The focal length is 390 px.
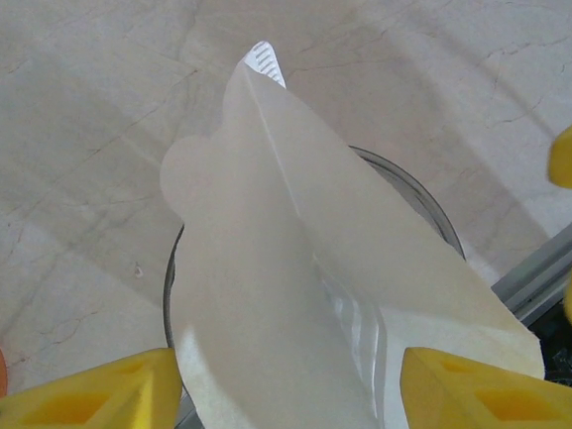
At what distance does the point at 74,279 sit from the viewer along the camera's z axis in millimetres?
263

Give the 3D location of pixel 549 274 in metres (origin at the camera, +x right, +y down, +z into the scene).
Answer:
(0.246, 0.056, 0.357)

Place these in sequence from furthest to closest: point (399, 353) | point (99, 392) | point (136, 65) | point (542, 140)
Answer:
point (542, 140) > point (136, 65) > point (399, 353) > point (99, 392)

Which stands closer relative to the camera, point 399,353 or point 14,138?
point 399,353

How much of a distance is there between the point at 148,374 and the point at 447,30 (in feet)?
1.34

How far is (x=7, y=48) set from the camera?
27.7 cm

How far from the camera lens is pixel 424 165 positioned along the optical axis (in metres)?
0.34

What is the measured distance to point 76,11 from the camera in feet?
0.96

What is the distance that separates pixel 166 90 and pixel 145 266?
0.13 m

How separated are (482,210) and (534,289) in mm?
88

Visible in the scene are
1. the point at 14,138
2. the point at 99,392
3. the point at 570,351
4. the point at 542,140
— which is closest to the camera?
the point at 99,392

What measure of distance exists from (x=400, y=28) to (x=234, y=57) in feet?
0.53

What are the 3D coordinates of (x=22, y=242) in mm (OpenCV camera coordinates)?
(-177, 19, 259)

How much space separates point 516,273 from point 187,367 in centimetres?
35.0

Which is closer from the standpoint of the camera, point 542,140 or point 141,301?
point 141,301

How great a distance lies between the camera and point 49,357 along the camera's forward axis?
25.2cm

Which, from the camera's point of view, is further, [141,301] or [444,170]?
[444,170]

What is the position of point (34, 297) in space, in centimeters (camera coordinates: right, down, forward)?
(-16.7, 5.5, 25.5)

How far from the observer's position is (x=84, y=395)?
6.9cm

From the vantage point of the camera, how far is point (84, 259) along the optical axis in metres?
0.27

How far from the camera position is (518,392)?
6.8 cm

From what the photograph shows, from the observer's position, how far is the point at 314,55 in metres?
0.33

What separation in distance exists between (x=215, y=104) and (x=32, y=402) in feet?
0.88
